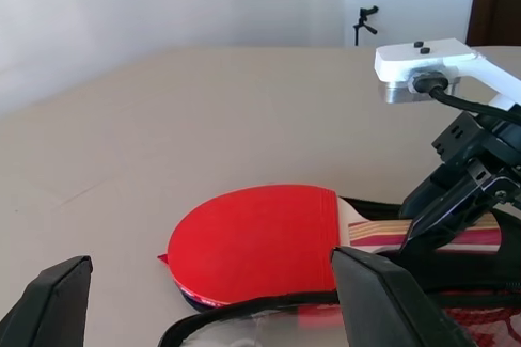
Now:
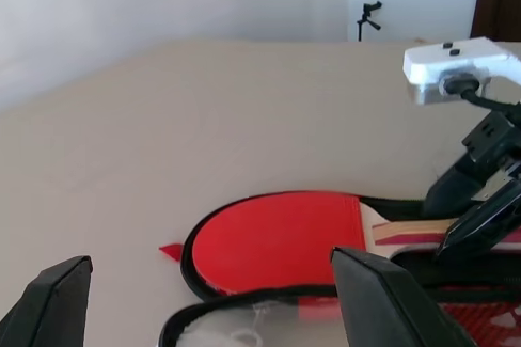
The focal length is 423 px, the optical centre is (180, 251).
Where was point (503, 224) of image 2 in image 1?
moved
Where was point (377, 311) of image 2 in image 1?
on the gripper
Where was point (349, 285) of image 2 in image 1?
on the gripper
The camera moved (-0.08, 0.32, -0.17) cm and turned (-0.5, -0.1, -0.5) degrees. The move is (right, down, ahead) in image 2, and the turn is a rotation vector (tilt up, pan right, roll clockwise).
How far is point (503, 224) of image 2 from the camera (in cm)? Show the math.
In image 1: it moved, so can't triangulate
Depth by eye: about 27.4 cm
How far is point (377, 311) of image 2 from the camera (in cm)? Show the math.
In image 1: it moves with the camera, so can't triangulate
Depth by eye: about 9.5 cm
